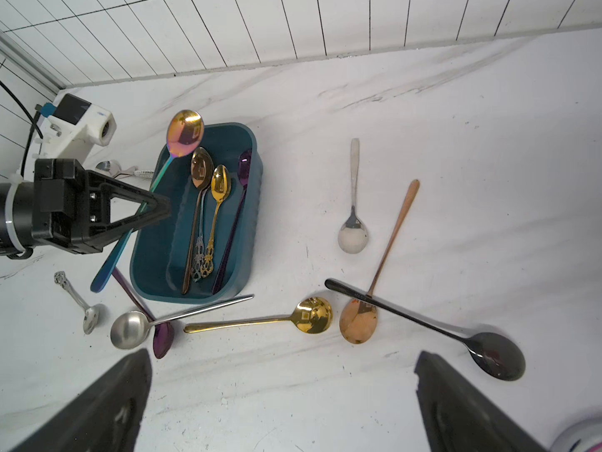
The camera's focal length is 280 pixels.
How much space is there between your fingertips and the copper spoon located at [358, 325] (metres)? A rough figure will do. Roughly 0.24 m.
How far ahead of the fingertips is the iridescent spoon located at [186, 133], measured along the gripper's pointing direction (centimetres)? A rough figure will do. Looks like 27 cm.
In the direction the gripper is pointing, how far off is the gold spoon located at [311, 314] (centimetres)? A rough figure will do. Around 18 cm forward.
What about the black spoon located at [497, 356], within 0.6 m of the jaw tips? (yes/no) Yes
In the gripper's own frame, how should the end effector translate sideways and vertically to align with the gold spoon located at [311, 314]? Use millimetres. To center the gold spoon located at [311, 314] on the tool axis, the gripper moves 32 mm right and 164 mm down.
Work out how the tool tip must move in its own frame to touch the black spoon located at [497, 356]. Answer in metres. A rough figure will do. Using the gripper's own axes, the move from the fingertips to the black spoon located at [497, 356] is 0.21 m right, 0.16 m down and 0.13 m forward.
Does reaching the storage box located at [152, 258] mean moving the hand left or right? It's left for the storage box located at [152, 258].
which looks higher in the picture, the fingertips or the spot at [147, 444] In the picture, the fingertips appear higher than the spot at [147, 444].
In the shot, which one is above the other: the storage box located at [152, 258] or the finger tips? The storage box located at [152, 258] appears above the finger tips in the shot.
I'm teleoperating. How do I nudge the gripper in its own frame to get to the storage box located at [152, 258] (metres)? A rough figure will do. Go 0.19 m left, 0.15 m down and 0.27 m forward.
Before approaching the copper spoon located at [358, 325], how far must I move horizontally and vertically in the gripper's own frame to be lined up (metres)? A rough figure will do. Move 0.08 m right and 0.16 m down.
